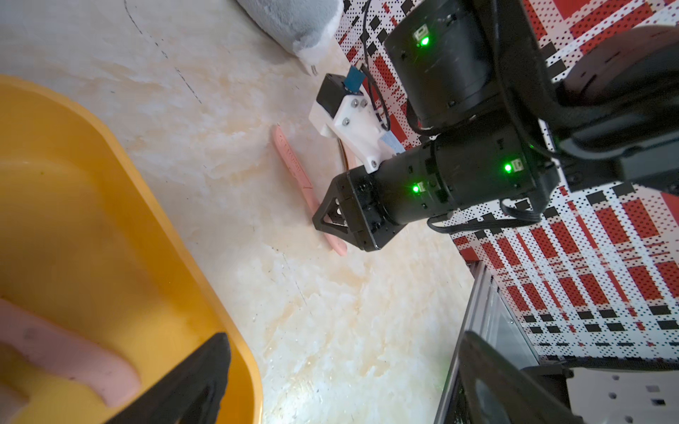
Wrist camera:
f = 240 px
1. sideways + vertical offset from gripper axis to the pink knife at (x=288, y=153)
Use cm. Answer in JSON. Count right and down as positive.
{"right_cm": -6.7, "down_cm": -1.0}
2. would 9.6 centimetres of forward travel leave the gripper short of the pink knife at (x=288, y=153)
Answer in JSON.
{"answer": true}
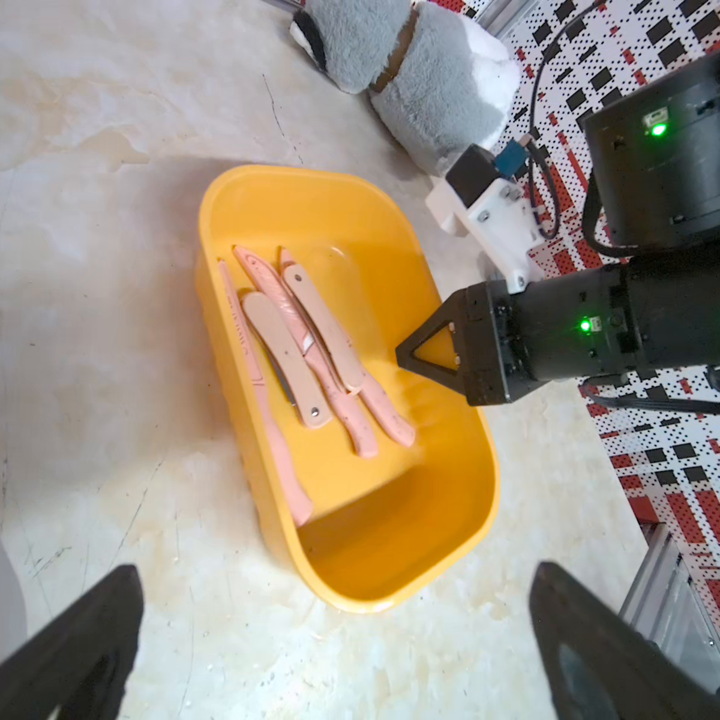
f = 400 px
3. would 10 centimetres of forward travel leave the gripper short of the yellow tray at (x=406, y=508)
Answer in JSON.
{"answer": true}
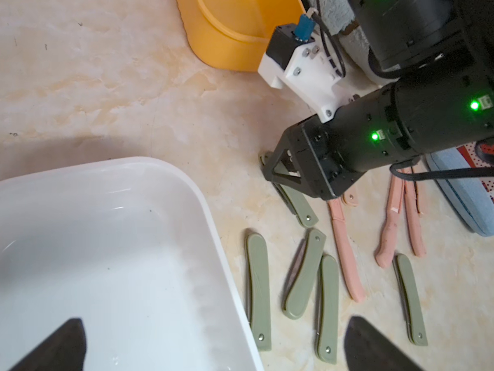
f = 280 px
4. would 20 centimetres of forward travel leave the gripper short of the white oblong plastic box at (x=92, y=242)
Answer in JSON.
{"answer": false}
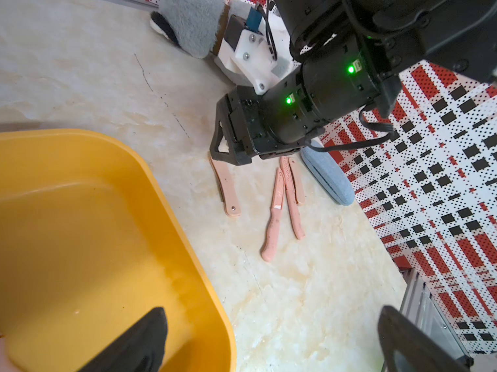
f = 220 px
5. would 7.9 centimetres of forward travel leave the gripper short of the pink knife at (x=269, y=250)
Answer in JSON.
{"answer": true}
